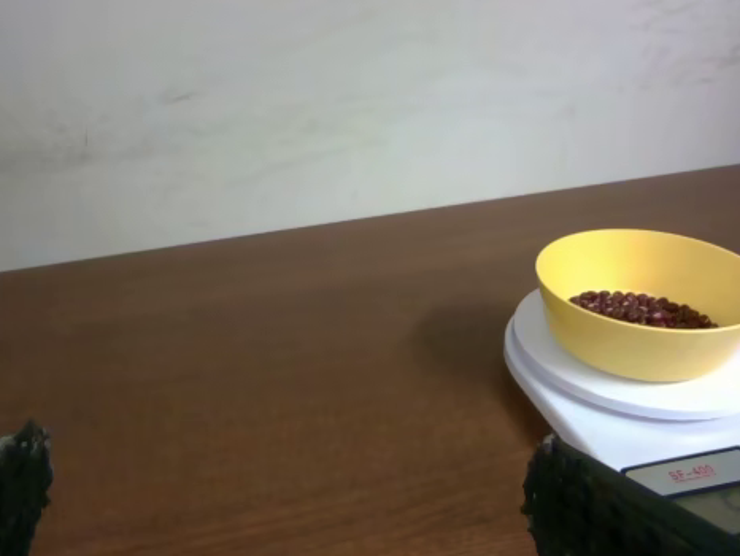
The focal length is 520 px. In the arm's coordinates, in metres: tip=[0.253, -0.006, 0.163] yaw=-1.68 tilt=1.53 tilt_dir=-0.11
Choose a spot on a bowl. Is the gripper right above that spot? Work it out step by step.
Bowl: pixel (656, 304)
Going straight down, the gripper lands: below the picture
Offset right in the picture: about 0.227 m
Offset up in the picture: about 0.223 m
Picture right, in the arm's axes = (cos(yaw), sin(yaw)) = (cos(-1.68), sin(-1.68)) = (-0.109, -0.994)
Picture up, in the arm's axes = (-sin(yaw), cos(yaw)) = (0.994, -0.109)
Move = offset right * picture right + offset up * picture up = 0.227 * (-0.109, -0.994) + 0.223 * (0.994, -0.109) = (0.197, -0.250) m
Goal = tip + move = (0.253, -0.006) + (0.197, -0.250) = (0.450, -0.256) m
Distance to move = sqrt(0.197^2 + (-0.250)^2) = 0.318 m
Lined up (within 0.02 m)? 0.318 >= 0.02, so no
